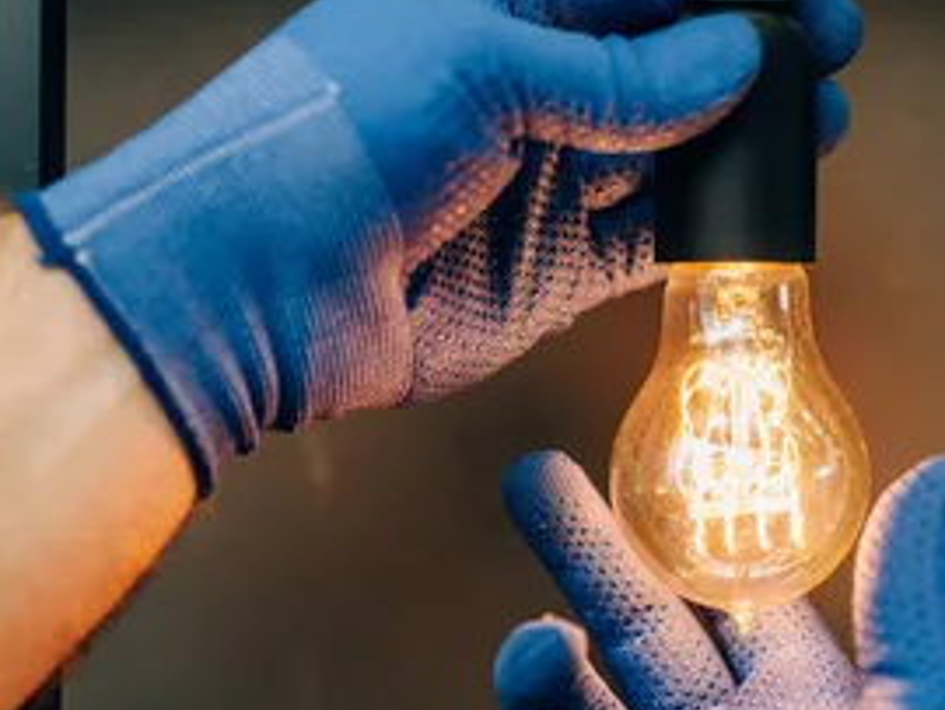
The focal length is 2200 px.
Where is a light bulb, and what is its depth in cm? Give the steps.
Pixel: (740, 445)
Edges: (733, 264), (747, 617)
Apparent size = √((747 - 733)² + (617 - 264)²) = 353 px
Physical size ≈ 8.8 cm
Depth = focal length · physical size / apparent size = 2200 · 8.8 / 353 = 54.8 cm
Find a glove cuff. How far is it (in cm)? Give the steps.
Pixel: (236, 257)
Edges: (204, 89), (271, 428)
Apparent size = √((271 - 204)² + (428 - 89)²) = 346 px
Physical size ≈ 8.4 cm
Depth = focal length · physical size / apparent size = 2200 · 8.4 / 346 = 53.4 cm
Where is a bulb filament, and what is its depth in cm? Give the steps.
Pixel: (740, 435)
Edges: (733, 288), (740, 554)
Apparent size = √((740 - 733)² + (554 - 288)²) = 266 px
Physical size ≈ 6.6 cm
Depth = focal length · physical size / apparent size = 2200 · 6.6 / 266 = 54.6 cm
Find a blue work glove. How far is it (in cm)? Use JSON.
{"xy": [411, 180], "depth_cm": 53.4}
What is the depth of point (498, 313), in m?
0.58
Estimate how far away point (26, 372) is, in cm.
51.9
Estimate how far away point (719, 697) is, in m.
0.61
